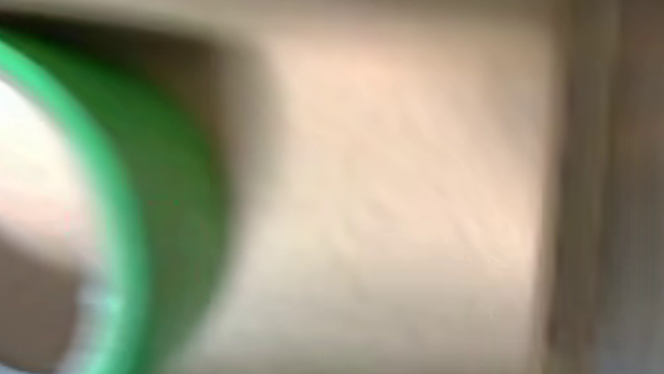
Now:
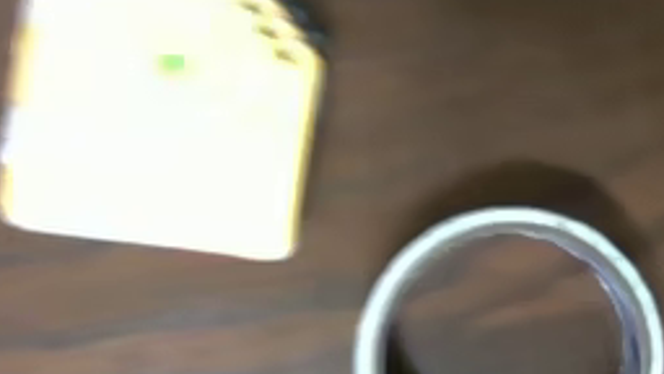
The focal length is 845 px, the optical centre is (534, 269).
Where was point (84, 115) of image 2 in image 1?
out of view
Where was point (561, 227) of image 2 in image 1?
out of view
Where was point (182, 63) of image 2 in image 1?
out of view
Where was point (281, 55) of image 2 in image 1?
out of view
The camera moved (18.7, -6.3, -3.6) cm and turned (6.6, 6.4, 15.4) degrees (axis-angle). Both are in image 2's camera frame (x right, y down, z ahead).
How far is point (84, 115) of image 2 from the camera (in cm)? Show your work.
Same point in image 1: out of view, so can't triangulate
Estimated depth ≈ 23.3 cm
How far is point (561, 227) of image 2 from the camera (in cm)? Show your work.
Same point in image 1: out of view, so can't triangulate
Estimated depth ≈ 24.5 cm
